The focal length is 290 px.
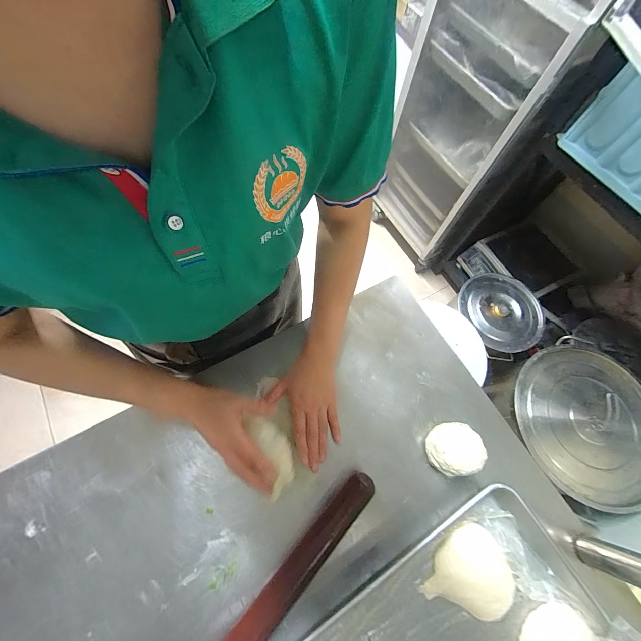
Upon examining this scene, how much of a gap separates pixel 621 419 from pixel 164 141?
1.277m

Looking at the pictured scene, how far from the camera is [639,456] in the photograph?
883mm

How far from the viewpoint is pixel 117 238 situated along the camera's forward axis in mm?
187

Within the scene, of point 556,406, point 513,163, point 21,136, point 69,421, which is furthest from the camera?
point 69,421

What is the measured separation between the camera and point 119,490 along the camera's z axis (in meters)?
0.418

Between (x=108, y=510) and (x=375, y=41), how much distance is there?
609mm

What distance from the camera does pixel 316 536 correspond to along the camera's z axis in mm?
405

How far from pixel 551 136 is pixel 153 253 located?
115.9 centimetres

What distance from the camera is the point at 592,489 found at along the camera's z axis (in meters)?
0.809

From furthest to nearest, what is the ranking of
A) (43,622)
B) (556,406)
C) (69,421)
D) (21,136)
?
(69,421) → (556,406) → (43,622) → (21,136)

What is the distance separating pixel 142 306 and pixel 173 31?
0.171m

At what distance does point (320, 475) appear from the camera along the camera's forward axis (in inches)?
17.39

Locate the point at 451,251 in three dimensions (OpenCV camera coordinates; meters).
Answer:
(0.662, -0.347, 1.451)

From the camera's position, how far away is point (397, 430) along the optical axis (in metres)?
0.469

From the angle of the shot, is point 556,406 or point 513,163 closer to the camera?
point 556,406

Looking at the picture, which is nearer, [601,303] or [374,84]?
[374,84]

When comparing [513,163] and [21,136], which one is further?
[513,163]

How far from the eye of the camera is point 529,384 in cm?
94.4

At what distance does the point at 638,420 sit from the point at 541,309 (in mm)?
434

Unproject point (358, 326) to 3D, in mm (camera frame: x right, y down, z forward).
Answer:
(70, 12, 533)

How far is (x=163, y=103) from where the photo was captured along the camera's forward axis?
0.147m

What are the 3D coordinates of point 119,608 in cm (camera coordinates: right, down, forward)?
(-25.9, 37.2, 37.2)

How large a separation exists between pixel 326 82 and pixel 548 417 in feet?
3.635
